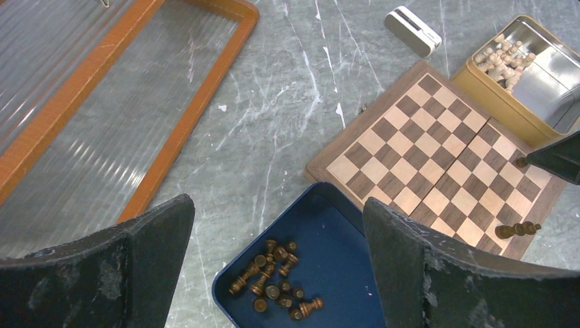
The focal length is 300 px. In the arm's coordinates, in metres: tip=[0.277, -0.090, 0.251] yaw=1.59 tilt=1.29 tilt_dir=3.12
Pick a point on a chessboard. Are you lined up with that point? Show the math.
Chessboard: at (416, 155)
Going straight down, the gripper lands at: (258, 253)
Error right in the picture ~ 0.218 m
Error up in the picture ~ 0.138 m
Picture right, in the arm's axes = (cos(yaw), sin(yaw)) = (cos(1.59), sin(1.59)) = (-0.019, 1.000)
Picture up, in the arm's axes = (-sin(yaw), cos(yaw)) = (-1.000, -0.019)
Move = error right * picture right + error up * picture up = 0.218 * (-0.019, 1.000) + 0.138 * (-1.000, -0.019) = (-0.142, 0.215) m
Goal = tip + move = (0.277, -0.090) + (-0.142, 0.215) = (0.135, 0.125) m
Distance to move = sqrt((-0.142)**2 + 0.215**2) = 0.258 m
Lined up (within 0.02 m)? 0.258 >= 0.02, so no
